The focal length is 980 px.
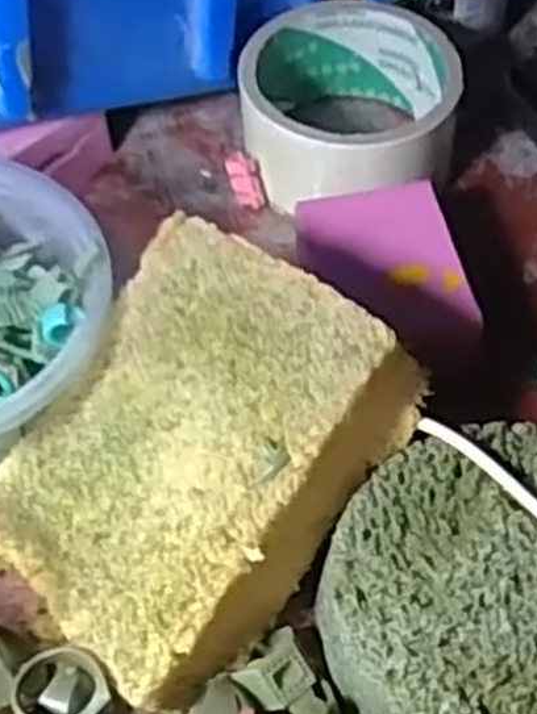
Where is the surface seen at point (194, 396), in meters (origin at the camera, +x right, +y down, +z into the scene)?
(-0.021, 0.012, 0.293)

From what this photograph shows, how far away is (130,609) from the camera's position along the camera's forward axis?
0.275 meters

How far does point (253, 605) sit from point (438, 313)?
0.403 ft

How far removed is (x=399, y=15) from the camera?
1.400ft

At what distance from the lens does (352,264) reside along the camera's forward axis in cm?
36.0

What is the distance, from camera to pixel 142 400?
0.300 meters

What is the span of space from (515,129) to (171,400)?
22.9cm

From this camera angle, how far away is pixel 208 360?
0.297 metres

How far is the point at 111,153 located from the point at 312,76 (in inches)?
3.68

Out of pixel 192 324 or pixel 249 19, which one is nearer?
pixel 192 324

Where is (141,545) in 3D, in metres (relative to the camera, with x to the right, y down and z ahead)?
(-0.036, 0.054, 0.281)

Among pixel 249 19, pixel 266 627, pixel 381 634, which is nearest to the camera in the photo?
pixel 381 634

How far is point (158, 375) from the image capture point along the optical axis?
0.991 ft

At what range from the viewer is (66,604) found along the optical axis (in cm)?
28.2

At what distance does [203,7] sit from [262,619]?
0.795ft

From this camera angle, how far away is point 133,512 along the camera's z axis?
0.286m

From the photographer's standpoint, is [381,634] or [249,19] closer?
[381,634]

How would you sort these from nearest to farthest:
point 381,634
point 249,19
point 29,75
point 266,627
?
point 381,634 → point 266,627 → point 29,75 → point 249,19

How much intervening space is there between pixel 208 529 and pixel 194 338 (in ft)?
0.198

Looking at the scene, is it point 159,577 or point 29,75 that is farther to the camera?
point 29,75

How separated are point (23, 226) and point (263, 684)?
0.579 ft

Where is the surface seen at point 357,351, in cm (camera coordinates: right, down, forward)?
(2.5, -0.1, 27.7)

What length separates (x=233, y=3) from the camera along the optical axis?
1.348 feet
